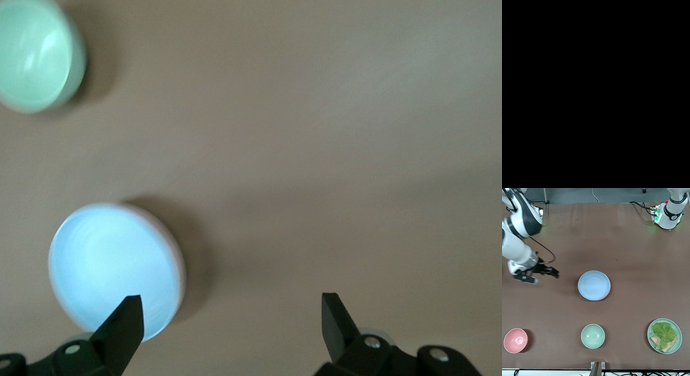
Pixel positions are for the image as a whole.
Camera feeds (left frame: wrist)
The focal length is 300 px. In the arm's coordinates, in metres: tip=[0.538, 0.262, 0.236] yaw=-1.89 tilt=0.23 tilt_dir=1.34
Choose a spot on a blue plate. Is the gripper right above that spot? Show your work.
Blue plate: at (110, 270)
Going straight down, the gripper lands at: (284, 211)
Offset right in the image ≈ -0.238 m
Offset up in the image ≈ -0.085 m
Image right, in the arm's axes = (cos(yaw), sin(yaw)) = (cos(-1.89), sin(-1.89)) = (-0.314, -0.949)
Image up, in the arm's axes = (-sin(yaw), cos(yaw)) = (0.949, -0.314)
Move = offset right × image right + offset up × image up = -0.238 × (-0.314, -0.949) + (-0.085) × (0.949, -0.314) = (-0.006, 0.253) m
Goal = tip + move = (0.538, 0.262) + (-0.006, 0.253) = (0.532, 0.515) m
Length of the move = √((-0.006)² + 0.253²) = 0.253 m
Lined up (within 0.02 m)? 0.253 ≥ 0.02, so no
